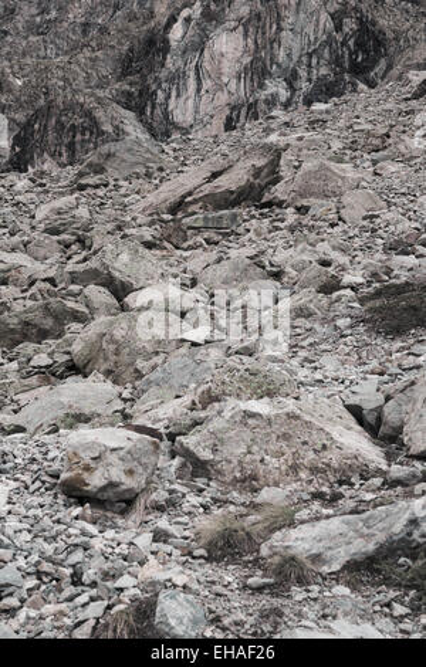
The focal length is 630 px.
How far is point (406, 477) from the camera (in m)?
6.906
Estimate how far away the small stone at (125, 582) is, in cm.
534.8
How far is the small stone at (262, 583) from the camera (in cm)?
540.2
